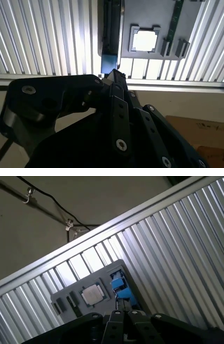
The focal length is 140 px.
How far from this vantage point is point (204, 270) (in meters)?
0.344

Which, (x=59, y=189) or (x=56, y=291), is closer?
(x=56, y=291)

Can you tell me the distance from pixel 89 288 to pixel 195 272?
0.880 ft

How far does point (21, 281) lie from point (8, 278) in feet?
0.107

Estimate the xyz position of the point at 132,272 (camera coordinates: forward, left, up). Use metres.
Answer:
(0.347, -0.050, -0.029)

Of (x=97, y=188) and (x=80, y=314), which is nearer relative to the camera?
(x=80, y=314)

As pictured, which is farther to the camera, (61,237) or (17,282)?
(61,237)

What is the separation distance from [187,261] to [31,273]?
39.9cm

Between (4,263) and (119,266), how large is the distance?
4.128 ft

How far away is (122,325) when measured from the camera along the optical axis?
0.289ft

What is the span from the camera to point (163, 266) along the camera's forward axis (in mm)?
345

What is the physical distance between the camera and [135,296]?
0.345m

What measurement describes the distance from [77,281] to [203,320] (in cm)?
33.6

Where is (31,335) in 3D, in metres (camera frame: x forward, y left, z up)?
(0.355, 0.212, -0.196)

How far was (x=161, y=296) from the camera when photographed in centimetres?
34.7

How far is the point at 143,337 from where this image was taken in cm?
7.7

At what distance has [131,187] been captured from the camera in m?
1.117

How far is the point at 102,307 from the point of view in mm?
341

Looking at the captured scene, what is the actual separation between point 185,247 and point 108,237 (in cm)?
19.6

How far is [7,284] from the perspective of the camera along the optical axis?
35.3 cm

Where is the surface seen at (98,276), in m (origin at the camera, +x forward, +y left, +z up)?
(0.339, 0.035, -0.039)
